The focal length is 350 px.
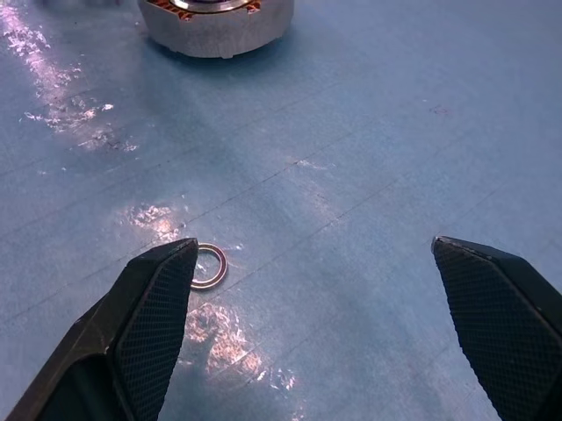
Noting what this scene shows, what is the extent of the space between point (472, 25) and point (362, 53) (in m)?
0.115

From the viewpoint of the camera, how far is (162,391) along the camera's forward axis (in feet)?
0.251

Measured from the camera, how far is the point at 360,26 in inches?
10.41

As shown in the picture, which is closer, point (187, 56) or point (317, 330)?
point (317, 330)

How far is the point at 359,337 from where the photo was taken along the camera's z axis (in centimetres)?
14.8

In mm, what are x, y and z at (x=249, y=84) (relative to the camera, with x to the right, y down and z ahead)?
(-17, -78, 217)

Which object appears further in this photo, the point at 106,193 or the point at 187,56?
the point at 187,56

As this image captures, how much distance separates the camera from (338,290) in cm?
15.7

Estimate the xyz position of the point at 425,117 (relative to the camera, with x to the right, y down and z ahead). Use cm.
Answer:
(9.5, -5.9, 22.2)

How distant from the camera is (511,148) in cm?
21.8

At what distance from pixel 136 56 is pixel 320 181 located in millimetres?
142

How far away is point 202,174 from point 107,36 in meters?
0.127

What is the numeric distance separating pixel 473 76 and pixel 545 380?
24.7 cm

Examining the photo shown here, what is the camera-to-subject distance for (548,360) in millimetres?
63

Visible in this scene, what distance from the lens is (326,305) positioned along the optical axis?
6.04 inches

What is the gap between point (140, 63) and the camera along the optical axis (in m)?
0.215

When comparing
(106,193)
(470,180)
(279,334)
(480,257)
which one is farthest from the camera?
(470,180)

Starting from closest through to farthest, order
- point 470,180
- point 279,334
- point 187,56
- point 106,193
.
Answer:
point 279,334 < point 106,193 < point 470,180 < point 187,56

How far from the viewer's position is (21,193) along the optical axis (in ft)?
0.537

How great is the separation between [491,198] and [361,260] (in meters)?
0.091

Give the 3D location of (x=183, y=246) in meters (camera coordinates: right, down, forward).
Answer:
(-0.025, 0.010, 0.094)

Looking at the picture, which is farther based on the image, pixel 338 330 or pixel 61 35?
pixel 61 35

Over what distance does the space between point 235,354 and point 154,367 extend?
7.2 cm
